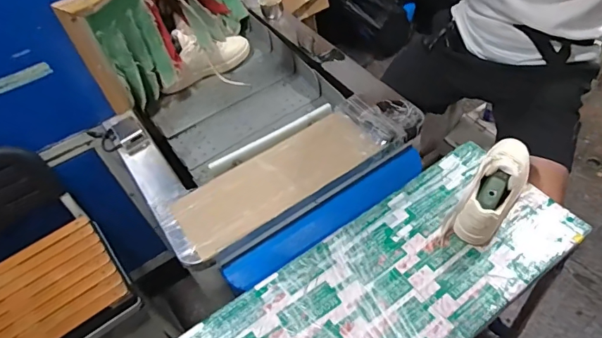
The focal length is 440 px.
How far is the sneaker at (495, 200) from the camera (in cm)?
89.7
